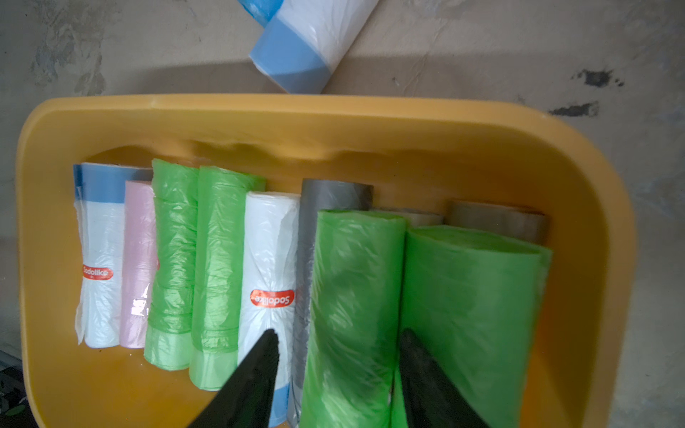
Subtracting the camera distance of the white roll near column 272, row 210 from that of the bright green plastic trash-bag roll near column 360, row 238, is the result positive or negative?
negative
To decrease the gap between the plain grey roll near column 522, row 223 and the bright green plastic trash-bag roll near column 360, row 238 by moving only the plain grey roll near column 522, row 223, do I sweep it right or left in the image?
left
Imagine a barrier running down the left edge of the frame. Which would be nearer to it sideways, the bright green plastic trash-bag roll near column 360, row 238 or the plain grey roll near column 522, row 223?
the bright green plastic trash-bag roll
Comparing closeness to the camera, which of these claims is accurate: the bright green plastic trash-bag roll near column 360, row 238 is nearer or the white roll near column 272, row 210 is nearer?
the bright green plastic trash-bag roll is nearer
